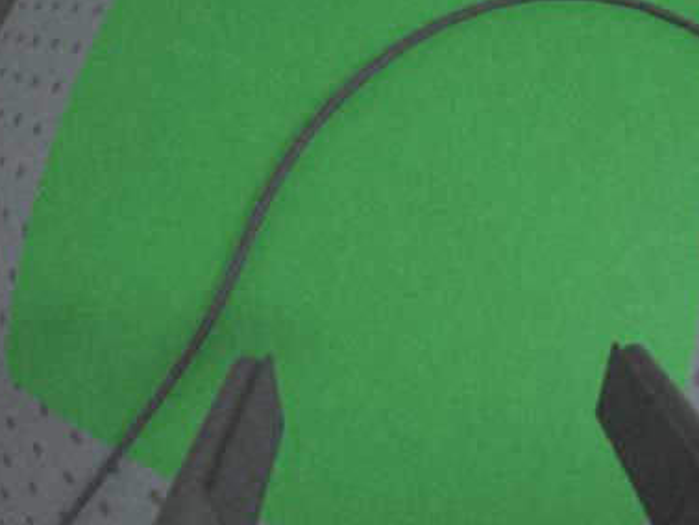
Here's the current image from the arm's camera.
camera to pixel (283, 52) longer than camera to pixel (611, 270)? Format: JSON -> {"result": true}
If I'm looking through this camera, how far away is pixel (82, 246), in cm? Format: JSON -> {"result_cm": 21.4}
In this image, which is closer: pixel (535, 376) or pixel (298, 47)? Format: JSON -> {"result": "pixel (535, 376)"}
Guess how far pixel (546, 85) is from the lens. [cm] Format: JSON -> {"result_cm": 16.8}
